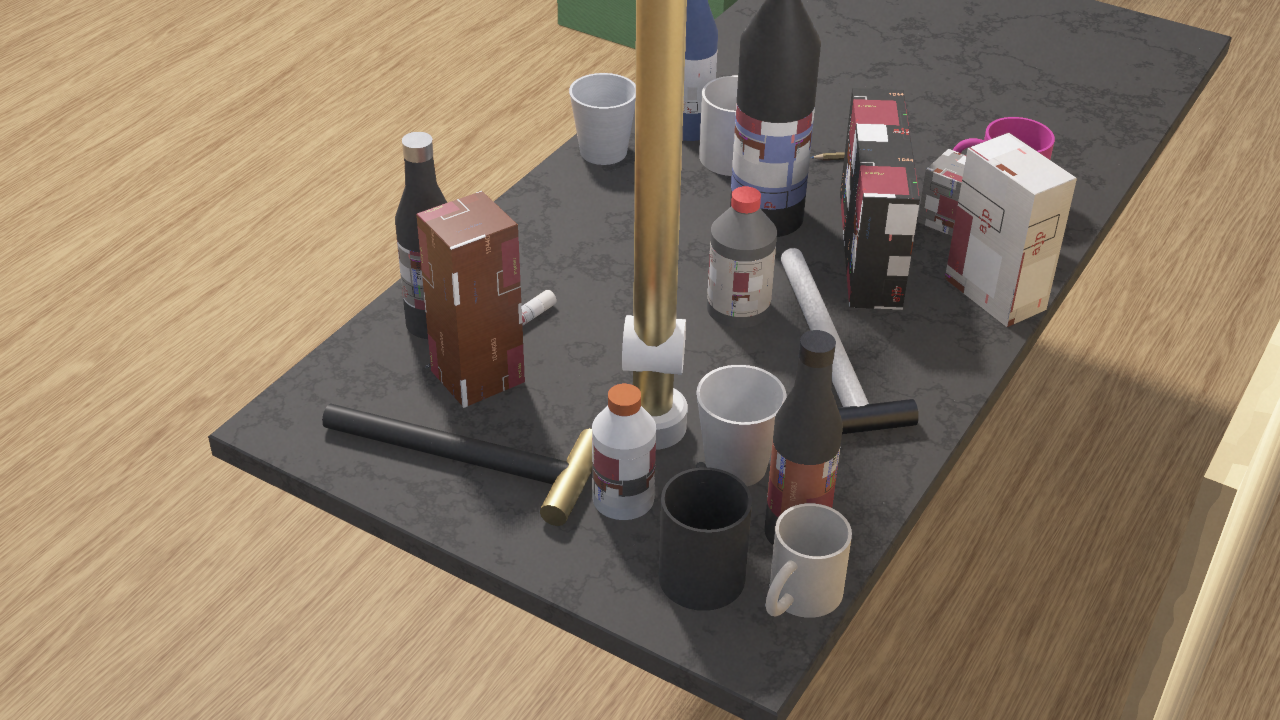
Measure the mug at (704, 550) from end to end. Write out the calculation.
Physical size: about 12.5 cm
Edge pixels: (702, 610), (707, 468)
Size in the image = sqrt((707 - 702)^2 + (610 - 468)^2) = 142 px
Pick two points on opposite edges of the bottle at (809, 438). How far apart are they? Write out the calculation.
Physical size: about 5.9 cm
Edge pixels: (773, 435), (840, 442)
Size in the image = sqrt((840 - 773)^2 + (442 - 435)^2) = 67 px
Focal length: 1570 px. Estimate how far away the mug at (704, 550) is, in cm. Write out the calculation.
Distance = focal length * physical size / size in the image = 1570 * 12.5 / 142 = 138.2 cm
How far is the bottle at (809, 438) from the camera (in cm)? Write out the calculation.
Distance = focal length * physical size / size in the image = 1570 * 5.9 / 67 = 138.3 cm
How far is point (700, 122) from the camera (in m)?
1.969
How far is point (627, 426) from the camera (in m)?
1.416
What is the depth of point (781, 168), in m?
1.766
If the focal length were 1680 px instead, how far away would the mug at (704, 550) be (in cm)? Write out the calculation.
Distance = focal length * physical size / size in the image = 1680 * 12.5 / 142 = 147.9 cm
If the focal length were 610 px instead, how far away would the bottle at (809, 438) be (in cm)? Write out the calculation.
Distance = focal length * physical size / size in the image = 610 * 5.9 / 67 = 53.7 cm
